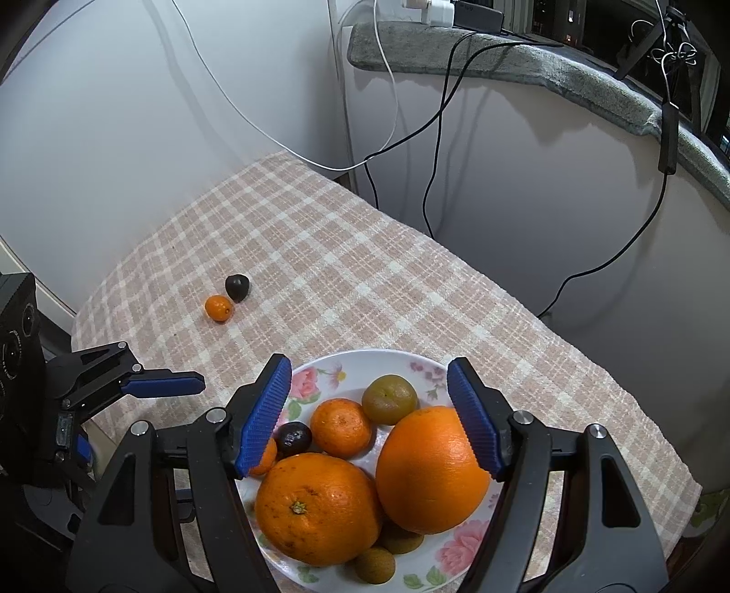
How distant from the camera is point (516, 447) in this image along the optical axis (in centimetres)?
6.2

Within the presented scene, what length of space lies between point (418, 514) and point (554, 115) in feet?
1.17

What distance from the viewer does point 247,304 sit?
253mm

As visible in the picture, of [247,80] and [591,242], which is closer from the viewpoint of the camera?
[591,242]

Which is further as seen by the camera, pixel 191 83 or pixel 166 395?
pixel 191 83

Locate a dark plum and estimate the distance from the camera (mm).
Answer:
[237,288], 247 mm

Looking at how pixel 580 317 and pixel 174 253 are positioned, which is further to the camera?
pixel 580 317

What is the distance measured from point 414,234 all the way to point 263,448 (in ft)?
0.82

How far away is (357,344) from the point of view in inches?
8.72

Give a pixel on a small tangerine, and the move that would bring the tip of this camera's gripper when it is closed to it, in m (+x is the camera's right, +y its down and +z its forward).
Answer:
(219,308), offset (-0.138, -0.018, 0.105)

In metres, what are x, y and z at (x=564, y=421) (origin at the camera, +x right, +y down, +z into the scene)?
(0.157, 0.107, 0.165)

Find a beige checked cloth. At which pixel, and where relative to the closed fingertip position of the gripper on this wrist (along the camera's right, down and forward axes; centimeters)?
(342, 256), offset (-2.6, -6.8, 14.3)

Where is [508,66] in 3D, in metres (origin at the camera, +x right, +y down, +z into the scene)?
(0.149, -0.235, 0.198)

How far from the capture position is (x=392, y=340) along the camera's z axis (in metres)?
0.22

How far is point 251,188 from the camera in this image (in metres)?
0.36

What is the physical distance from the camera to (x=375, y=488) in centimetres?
12.9

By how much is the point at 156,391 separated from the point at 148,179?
1.081ft

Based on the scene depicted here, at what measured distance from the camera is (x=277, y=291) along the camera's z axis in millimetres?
257

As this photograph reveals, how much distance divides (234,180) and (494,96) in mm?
384

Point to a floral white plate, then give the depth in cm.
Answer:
(396, 361), 18.0 cm

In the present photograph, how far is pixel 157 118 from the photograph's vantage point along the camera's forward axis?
24.6cm

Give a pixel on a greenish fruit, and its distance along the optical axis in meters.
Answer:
(388, 399), 0.155 meters
